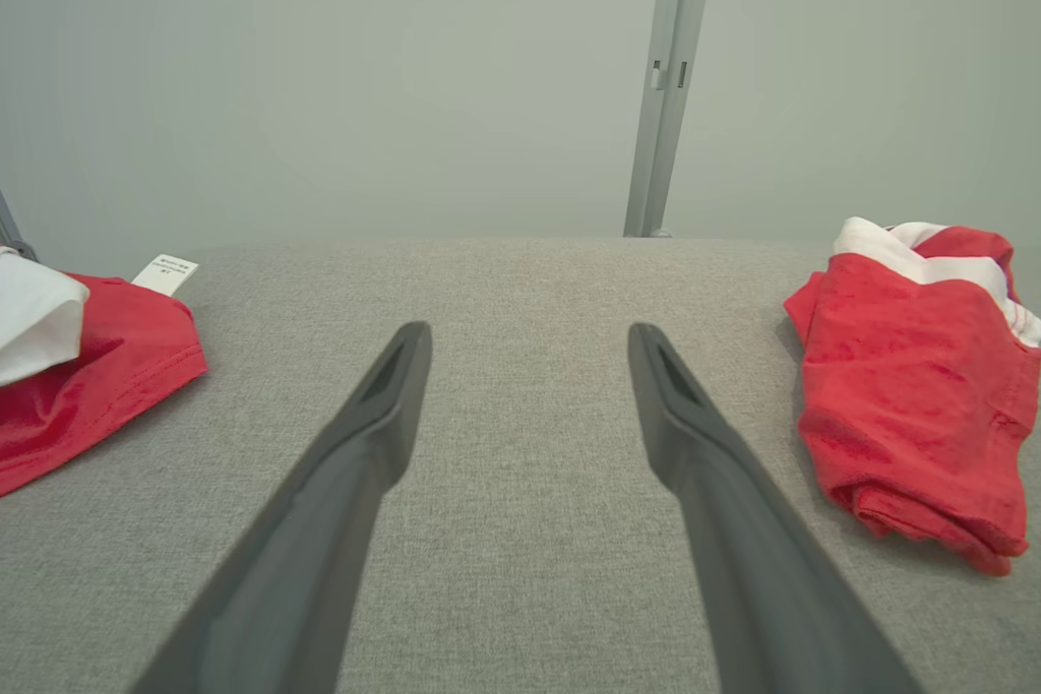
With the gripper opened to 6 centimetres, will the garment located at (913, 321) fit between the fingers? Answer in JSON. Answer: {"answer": false}
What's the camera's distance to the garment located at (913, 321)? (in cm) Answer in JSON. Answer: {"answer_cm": 25.1}
